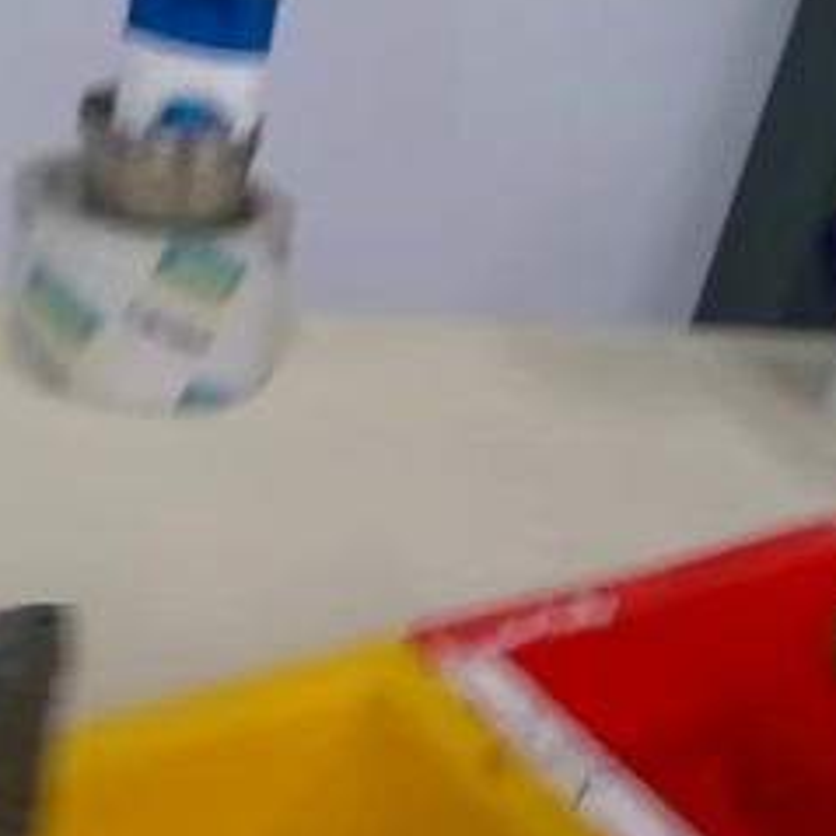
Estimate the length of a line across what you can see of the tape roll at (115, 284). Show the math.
Actual span ≈ 9.1 cm
Edge pixels: (16, 270), (289, 309)
Span in the image = √((289 − 16)² + (309 − 270)²) = 276 px
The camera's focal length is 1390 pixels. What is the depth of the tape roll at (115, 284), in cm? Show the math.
Distance from the camera = focal length × actual span / span in the image = 1390 × 9.1 / 276 = 45.8 cm
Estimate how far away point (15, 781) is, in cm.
8.9
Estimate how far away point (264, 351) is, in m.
0.470
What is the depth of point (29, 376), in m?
0.462
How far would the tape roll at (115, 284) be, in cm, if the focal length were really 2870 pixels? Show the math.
Distance from the camera = focal length × actual span / span in the image = 2870 × 9.1 / 276 = 94.6 cm
